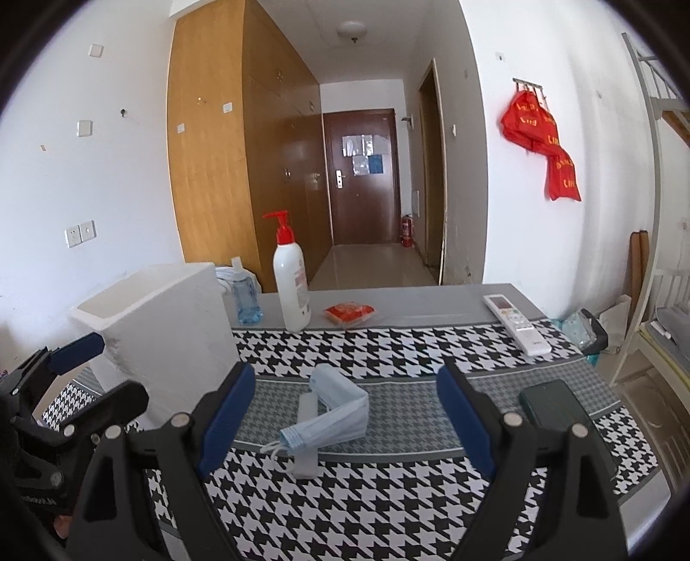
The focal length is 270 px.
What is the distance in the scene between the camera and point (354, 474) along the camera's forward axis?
203 millimetres

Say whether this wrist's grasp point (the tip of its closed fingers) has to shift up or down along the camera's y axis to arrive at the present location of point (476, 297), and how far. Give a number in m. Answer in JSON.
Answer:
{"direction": "up", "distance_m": 0.029}

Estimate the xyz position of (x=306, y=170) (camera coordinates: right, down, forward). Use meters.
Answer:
(-0.399, -1.280, 2.517)

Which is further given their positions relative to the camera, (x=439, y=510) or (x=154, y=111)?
(x=154, y=111)

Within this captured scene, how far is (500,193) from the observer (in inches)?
43.22

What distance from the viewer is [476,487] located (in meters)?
0.167

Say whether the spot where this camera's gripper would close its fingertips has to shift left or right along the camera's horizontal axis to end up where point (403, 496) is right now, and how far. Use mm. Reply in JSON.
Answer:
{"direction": "right", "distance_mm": 49}

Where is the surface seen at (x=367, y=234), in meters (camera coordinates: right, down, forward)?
(0.326, -0.887, 3.872)

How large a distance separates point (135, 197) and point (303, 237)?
1.573 m

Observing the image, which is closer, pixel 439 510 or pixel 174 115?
pixel 439 510

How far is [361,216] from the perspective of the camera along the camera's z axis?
377.1 centimetres

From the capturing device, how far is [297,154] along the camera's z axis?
2.191 m

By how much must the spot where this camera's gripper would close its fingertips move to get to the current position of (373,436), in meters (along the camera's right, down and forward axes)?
(0.028, 0.110, 0.114)

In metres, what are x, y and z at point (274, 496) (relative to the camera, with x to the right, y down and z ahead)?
(-0.064, 0.183, 0.181)

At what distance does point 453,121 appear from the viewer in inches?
55.60

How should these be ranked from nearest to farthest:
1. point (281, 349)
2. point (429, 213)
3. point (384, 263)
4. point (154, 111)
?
point (281, 349)
point (154, 111)
point (429, 213)
point (384, 263)

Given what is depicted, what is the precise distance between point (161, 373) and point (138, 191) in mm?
1450

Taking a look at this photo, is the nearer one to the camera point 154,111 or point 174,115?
point 154,111

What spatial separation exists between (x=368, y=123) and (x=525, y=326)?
12.345 ft

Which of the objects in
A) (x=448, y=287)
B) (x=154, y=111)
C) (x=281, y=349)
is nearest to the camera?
(x=281, y=349)

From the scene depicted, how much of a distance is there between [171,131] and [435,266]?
276.0 cm

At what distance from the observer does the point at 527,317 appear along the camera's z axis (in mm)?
411

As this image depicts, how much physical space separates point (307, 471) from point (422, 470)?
0.106 meters

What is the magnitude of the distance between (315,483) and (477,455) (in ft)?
0.626

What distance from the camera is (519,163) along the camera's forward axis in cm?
101.3

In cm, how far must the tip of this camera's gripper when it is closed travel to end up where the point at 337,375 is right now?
16.0

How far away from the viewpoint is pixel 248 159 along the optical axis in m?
1.280
